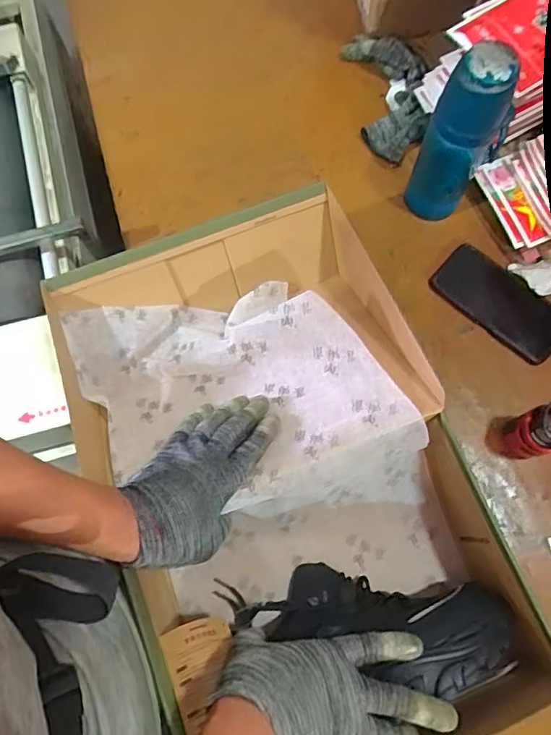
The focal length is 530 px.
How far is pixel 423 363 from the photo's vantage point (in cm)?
50.0

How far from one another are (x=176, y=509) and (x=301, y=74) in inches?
24.60

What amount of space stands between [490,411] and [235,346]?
0.308 m

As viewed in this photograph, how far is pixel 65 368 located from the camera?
0.576m

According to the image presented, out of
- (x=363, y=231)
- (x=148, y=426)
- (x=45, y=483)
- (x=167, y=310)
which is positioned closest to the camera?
(x=45, y=483)

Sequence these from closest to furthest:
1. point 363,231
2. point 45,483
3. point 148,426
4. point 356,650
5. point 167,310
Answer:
point 45,483 → point 356,650 → point 148,426 → point 167,310 → point 363,231

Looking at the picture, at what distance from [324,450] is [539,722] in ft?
1.165

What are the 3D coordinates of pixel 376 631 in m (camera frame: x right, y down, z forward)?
(0.087, 0.227, 0.460)

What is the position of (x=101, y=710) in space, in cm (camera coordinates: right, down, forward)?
(-10.3, 20.3, 31.6)

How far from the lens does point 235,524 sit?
563 millimetres

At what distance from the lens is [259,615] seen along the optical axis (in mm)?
537

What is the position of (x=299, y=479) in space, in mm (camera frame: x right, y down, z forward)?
(21, 100, 481)

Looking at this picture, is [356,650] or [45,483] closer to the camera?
[45,483]

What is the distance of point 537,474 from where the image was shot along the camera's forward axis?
1.965ft

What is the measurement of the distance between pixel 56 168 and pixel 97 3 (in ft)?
1.102

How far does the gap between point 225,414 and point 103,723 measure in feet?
0.861

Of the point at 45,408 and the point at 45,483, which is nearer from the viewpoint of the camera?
the point at 45,483

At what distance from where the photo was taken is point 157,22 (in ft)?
3.053

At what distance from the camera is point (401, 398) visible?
0.499 m

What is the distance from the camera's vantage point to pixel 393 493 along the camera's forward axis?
57.9 cm

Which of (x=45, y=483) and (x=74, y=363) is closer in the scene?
(x=45, y=483)

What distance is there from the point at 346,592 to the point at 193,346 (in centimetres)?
30.2

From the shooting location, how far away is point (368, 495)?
57.7cm
